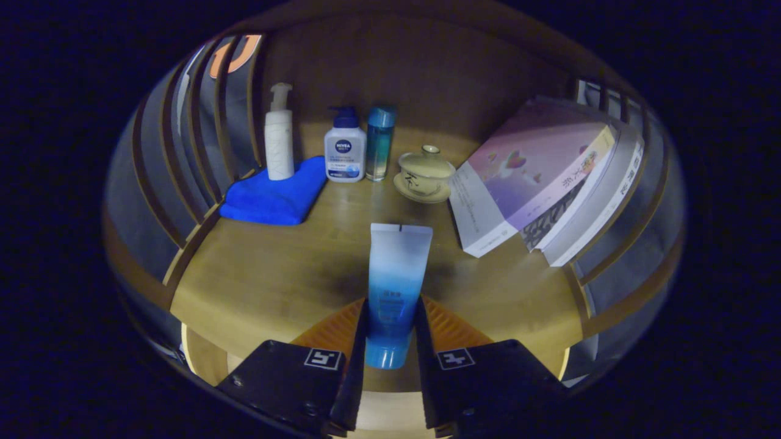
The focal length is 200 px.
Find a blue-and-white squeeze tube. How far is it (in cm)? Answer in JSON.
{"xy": [395, 274], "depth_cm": 11.5}
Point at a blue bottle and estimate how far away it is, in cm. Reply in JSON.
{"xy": [380, 142], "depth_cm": 26.7}
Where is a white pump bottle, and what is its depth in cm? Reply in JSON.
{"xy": [278, 138], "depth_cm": 22.6}
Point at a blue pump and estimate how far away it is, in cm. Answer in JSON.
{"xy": [346, 149], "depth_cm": 25.4}
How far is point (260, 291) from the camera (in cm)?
15.6
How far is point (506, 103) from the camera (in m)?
0.214
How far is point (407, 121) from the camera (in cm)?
26.0
